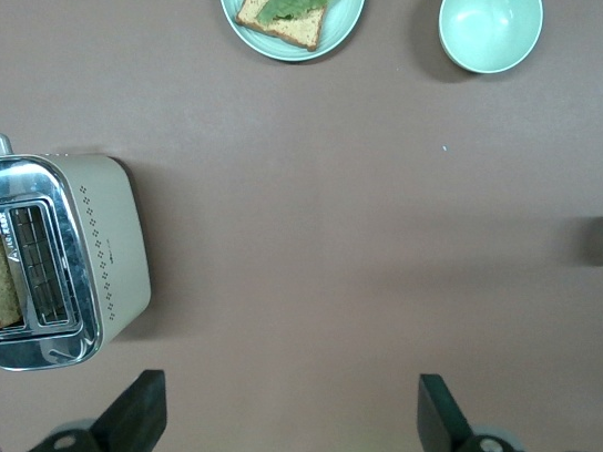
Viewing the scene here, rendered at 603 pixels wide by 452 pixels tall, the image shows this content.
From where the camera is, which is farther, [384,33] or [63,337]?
[384,33]

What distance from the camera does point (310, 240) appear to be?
2.158 ft

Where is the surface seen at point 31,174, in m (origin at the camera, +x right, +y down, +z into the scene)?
(-0.295, -0.056, 0.481)

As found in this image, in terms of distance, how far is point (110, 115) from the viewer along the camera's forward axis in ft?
2.099

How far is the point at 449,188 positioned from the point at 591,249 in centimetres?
24.5

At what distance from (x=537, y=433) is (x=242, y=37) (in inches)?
30.70

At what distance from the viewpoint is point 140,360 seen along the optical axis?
2.294 feet

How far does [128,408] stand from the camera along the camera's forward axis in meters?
0.124

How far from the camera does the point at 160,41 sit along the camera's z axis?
62.1cm

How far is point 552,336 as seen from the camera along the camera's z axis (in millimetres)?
666

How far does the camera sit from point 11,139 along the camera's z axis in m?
0.650

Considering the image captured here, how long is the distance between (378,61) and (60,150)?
0.485 m

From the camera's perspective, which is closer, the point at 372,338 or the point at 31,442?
the point at 372,338

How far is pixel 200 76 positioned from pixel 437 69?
1.118 ft

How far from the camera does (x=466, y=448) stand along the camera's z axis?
10.4 centimetres

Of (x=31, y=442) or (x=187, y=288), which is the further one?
(x=31, y=442)

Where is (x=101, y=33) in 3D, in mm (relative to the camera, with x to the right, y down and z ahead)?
(-283, -272, 622)

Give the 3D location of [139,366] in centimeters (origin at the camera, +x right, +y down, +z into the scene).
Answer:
(-26.3, 22.8, 70.1)

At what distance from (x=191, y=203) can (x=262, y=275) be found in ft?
0.503

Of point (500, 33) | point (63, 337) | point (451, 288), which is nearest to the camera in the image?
point (63, 337)

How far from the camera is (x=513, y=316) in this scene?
66.4cm

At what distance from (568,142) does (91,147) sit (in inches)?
27.79

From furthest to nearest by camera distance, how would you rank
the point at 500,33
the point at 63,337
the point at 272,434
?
the point at 272,434 > the point at 500,33 > the point at 63,337
